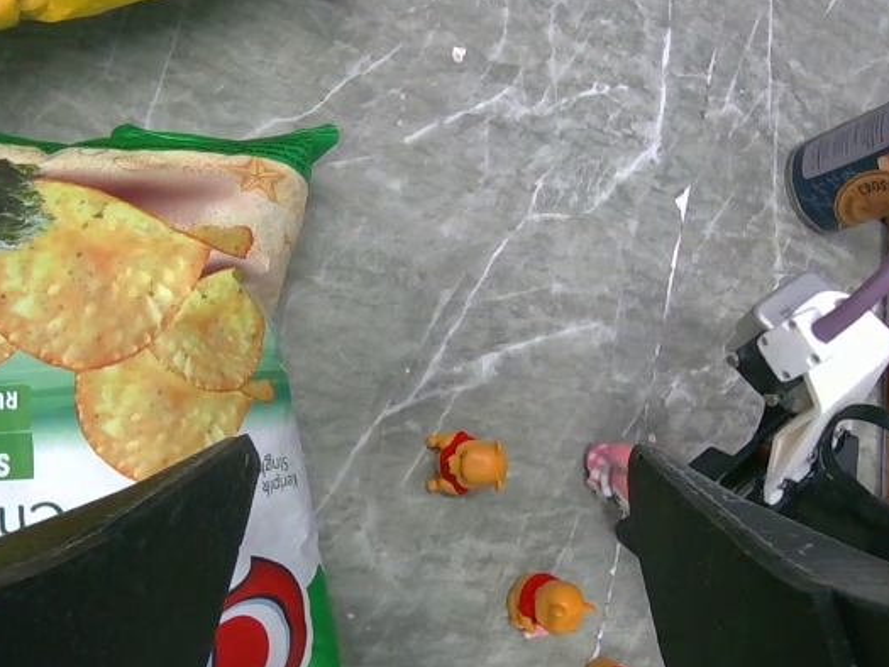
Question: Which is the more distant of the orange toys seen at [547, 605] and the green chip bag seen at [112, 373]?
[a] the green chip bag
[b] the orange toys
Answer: [b]

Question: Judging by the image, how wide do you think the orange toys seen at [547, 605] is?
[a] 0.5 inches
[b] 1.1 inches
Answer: [b]

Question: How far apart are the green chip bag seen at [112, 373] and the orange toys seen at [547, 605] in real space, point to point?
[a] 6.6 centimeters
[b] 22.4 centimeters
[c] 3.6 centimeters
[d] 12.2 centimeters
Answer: [b]

